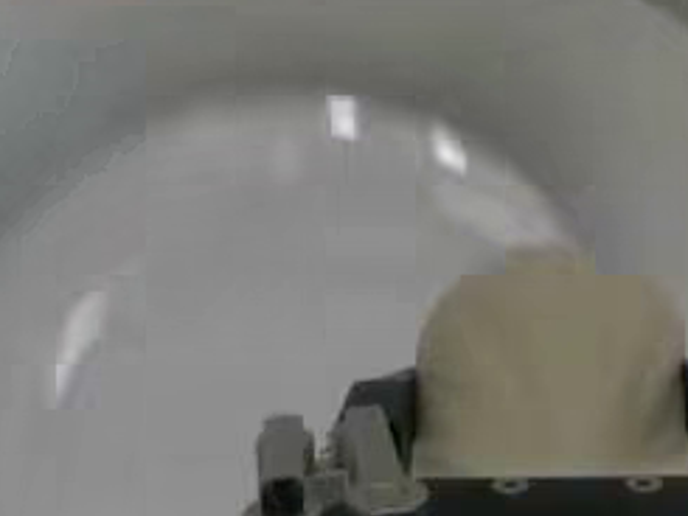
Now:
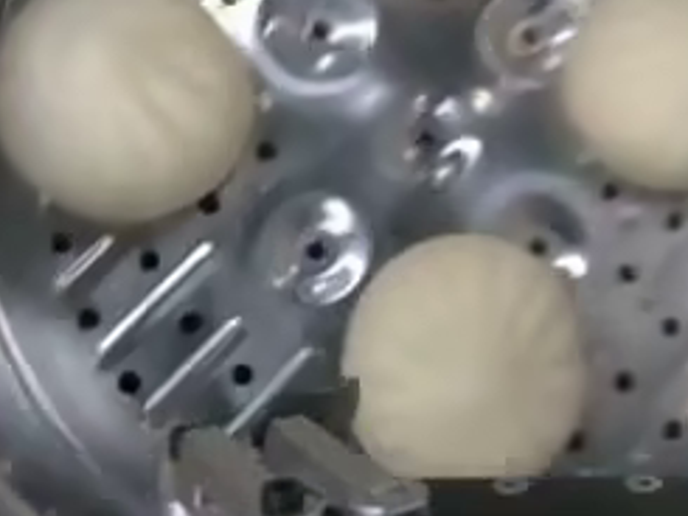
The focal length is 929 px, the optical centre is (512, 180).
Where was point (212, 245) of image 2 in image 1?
out of view
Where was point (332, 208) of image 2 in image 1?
out of view
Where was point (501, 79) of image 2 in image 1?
out of view
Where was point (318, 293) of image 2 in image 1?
out of view
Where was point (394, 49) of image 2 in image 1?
out of view
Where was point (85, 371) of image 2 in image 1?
out of view
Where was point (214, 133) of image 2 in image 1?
out of view
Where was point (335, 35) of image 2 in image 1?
out of view
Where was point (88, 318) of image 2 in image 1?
out of view
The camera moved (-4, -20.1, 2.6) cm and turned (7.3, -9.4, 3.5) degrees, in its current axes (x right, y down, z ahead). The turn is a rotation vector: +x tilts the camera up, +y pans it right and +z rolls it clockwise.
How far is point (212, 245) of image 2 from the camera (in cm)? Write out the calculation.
Match in image 1: out of view, so can't triangulate
Depth by eye ~ 29.2 cm
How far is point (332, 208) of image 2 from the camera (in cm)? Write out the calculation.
Match in image 1: out of view, so can't triangulate
Depth by eye ~ 29.9 cm
